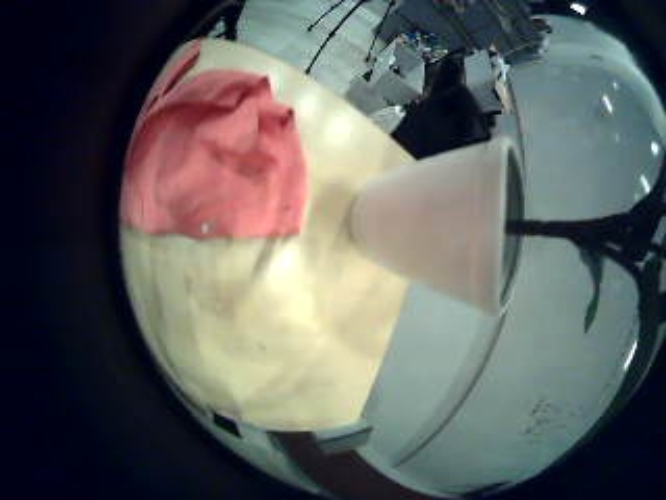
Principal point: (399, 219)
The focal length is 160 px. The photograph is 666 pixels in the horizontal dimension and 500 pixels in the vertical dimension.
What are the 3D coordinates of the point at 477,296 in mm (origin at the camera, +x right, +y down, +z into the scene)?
(60, 58, 104)

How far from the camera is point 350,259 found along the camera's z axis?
0.243 metres

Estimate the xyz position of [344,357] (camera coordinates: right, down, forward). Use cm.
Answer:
(-10.6, 26.5, 22.9)

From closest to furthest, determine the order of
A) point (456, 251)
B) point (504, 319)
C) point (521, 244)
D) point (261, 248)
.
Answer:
point (456, 251) → point (261, 248) → point (521, 244) → point (504, 319)

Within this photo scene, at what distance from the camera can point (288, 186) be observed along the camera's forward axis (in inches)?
6.77

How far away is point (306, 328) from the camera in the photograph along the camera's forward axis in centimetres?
19.1

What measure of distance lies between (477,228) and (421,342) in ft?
2.728

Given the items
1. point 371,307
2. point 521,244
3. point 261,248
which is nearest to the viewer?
point 261,248

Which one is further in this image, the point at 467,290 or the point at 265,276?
the point at 265,276

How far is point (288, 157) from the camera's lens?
0.554ft

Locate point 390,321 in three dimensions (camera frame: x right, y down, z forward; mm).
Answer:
(-20, 221, 303)

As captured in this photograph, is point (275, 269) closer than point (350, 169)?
Yes

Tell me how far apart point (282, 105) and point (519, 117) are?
3.839ft

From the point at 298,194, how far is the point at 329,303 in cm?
17.1

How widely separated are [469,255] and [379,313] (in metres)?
0.262

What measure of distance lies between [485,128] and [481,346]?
1.125 m

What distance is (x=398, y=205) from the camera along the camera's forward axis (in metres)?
0.153

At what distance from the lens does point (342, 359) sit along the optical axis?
0.741 ft

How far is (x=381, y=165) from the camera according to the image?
0.903 ft

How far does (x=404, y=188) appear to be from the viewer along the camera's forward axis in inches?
6.05

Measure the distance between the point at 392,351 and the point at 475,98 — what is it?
4.759 ft

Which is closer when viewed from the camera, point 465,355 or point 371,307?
point 371,307

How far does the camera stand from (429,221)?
123 mm
